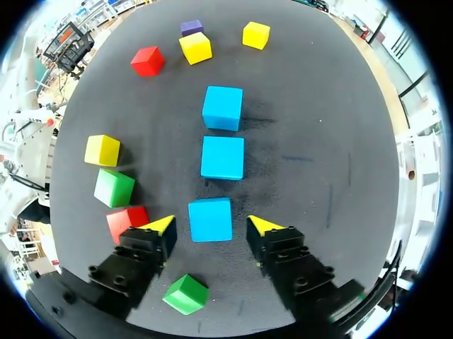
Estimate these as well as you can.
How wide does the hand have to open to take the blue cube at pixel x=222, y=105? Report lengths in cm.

3.0

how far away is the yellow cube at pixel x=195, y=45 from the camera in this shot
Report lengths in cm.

13.1

